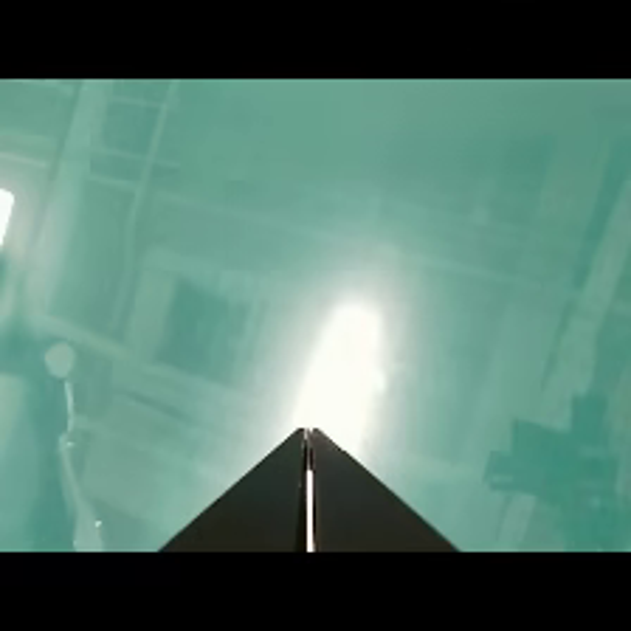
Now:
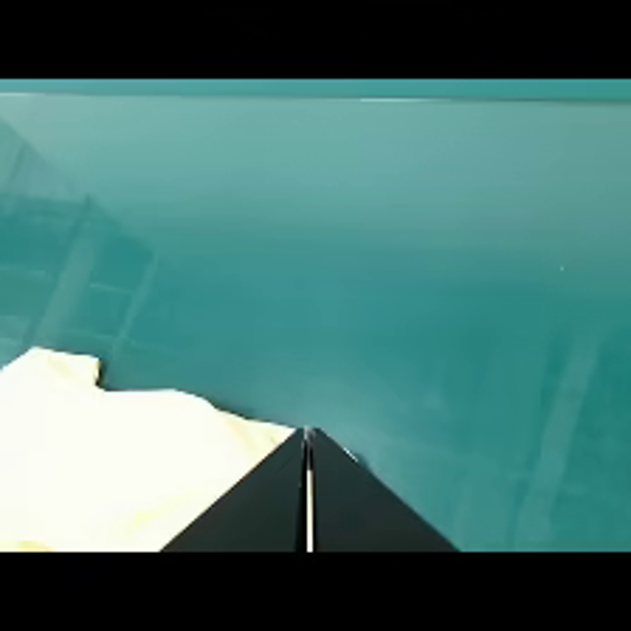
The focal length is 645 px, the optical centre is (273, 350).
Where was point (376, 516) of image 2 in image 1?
on the gripper
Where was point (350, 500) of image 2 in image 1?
on the gripper
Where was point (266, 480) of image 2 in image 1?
on the gripper
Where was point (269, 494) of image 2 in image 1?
on the gripper
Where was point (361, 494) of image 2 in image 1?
on the gripper
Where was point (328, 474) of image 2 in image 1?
on the gripper
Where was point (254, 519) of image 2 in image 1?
on the gripper
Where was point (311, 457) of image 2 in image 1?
on the gripper
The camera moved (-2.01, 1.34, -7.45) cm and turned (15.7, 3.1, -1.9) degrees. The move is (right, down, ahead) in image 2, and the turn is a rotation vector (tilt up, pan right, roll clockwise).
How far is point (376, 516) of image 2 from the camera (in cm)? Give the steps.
Match in image 1: it moves with the camera, so can't triangulate
Depth ≈ 11.5 cm
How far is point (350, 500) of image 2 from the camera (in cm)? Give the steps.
Match in image 1: it moves with the camera, so can't triangulate
Depth ≈ 12.3 cm
